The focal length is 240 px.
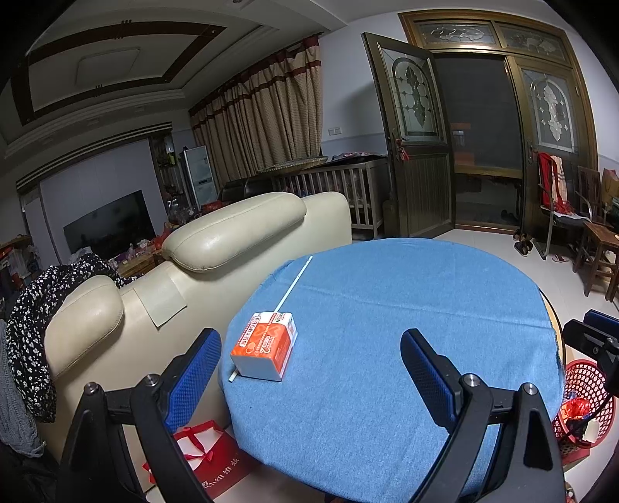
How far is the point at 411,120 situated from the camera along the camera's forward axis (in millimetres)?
1690

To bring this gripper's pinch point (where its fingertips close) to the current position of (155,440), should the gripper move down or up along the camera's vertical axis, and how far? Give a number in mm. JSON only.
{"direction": "down", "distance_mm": 18}

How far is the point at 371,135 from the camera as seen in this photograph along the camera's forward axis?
2.392 metres

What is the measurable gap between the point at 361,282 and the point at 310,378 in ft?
1.103

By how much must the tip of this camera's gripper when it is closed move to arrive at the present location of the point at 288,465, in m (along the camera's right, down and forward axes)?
(-0.028, 0.244, 0.114)

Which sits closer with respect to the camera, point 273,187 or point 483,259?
point 483,259

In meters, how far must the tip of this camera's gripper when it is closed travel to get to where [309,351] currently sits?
0.352

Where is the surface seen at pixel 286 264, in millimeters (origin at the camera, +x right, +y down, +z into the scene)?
(-78, -4, 826)

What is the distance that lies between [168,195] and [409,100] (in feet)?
12.766

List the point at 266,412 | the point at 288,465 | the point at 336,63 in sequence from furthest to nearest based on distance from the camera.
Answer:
the point at 336,63 → the point at 266,412 → the point at 288,465

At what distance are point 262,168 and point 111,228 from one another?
8.596ft

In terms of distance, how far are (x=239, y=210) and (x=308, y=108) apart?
103.18 inches

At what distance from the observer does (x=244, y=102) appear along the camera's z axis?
9.554 ft

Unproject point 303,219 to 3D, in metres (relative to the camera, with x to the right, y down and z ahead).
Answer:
(-0.022, -0.177, 0.895)

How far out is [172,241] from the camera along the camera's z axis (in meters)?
0.559

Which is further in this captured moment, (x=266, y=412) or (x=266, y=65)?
(x=266, y=65)

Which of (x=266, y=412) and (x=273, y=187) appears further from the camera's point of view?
(x=273, y=187)

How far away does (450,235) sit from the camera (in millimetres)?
2243

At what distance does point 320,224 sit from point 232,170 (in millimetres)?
3392

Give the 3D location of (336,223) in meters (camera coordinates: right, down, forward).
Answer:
(0.124, -0.190, 1.054)

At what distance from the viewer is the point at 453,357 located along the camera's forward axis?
1.155ft

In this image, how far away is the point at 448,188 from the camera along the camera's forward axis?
2.132 meters

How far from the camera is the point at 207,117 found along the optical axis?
11.185 ft

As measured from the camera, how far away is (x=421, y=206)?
2.046 meters

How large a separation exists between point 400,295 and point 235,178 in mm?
3869

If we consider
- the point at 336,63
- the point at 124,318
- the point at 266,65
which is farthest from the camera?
the point at 266,65

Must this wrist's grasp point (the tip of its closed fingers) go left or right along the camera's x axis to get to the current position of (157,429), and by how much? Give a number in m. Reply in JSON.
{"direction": "left", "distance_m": 0.047}
